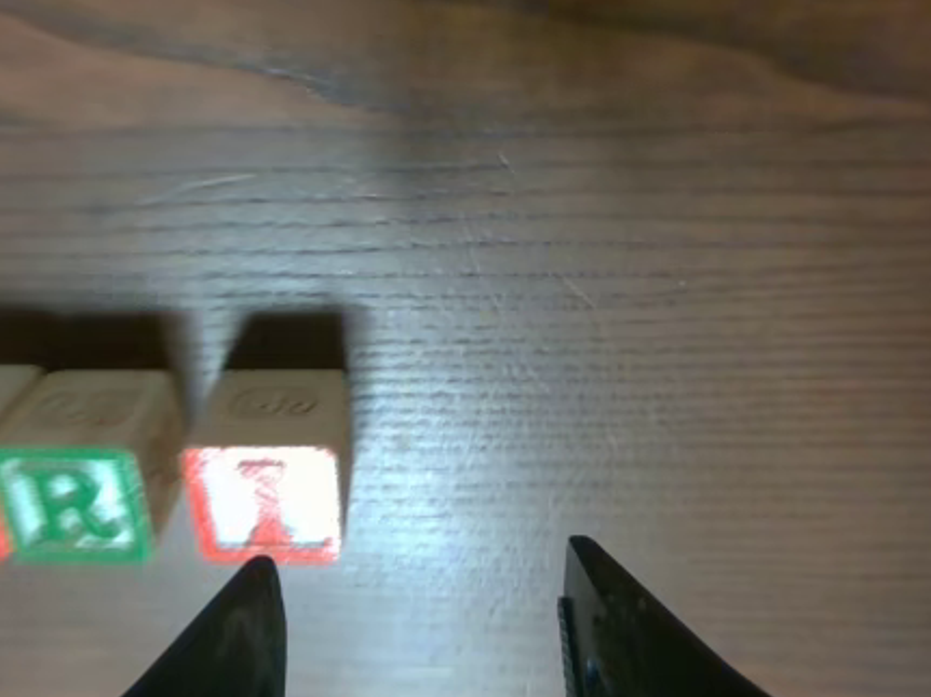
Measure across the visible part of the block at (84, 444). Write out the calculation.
Real span ≈ 4.1 cm
Edge pixels: (84, 372), (84, 559)
Apparent span = 559 − 372 = 187 px
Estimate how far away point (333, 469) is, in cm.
13.6
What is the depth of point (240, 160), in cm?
13.8
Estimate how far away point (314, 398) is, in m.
0.152
